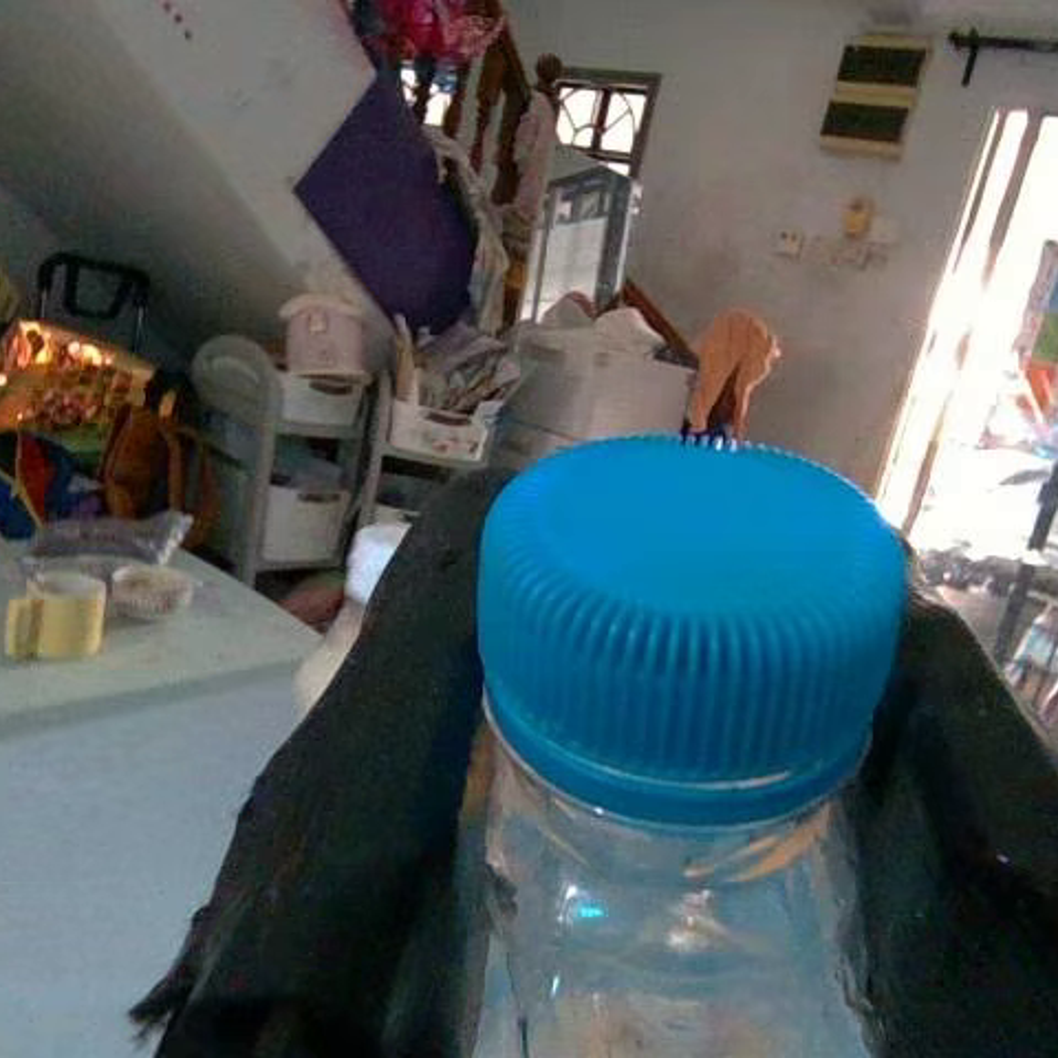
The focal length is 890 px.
the blue ribbed cap width (real) (centimetres):
3.0
depth at the blue ribbed cap (centimetres):
6.0
